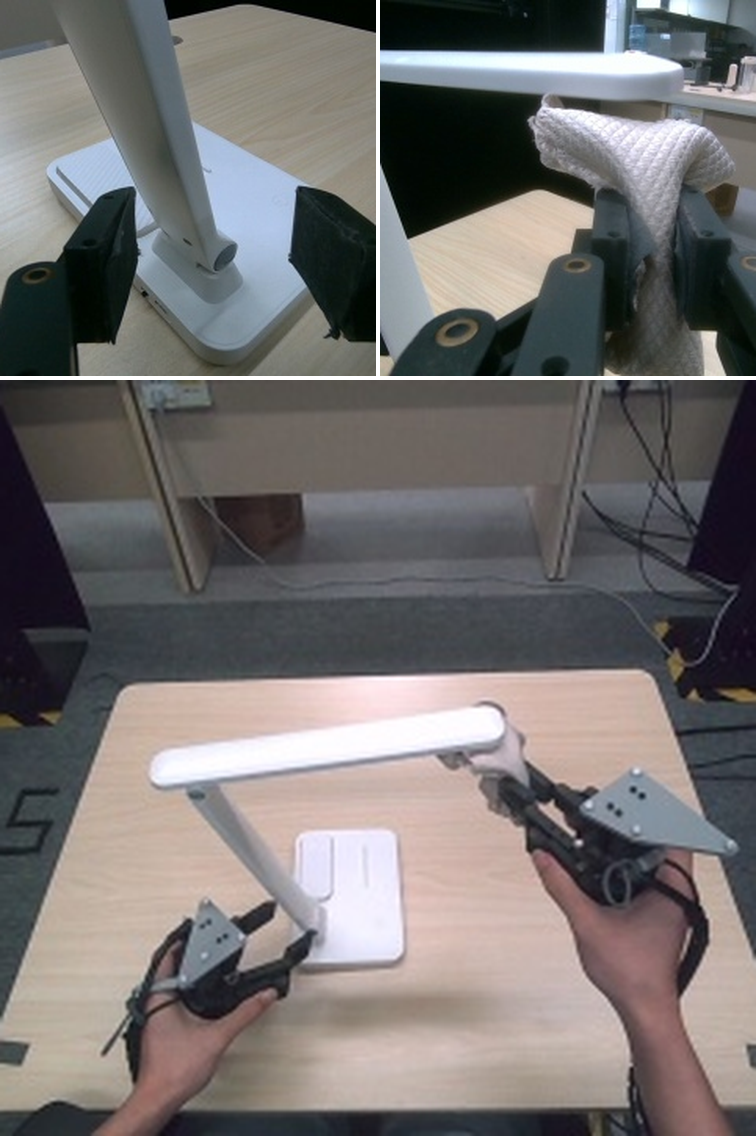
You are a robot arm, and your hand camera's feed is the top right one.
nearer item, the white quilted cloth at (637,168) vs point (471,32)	the white quilted cloth at (637,168)
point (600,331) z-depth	52 mm
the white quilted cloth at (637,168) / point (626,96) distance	35 mm
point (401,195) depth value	1302 mm
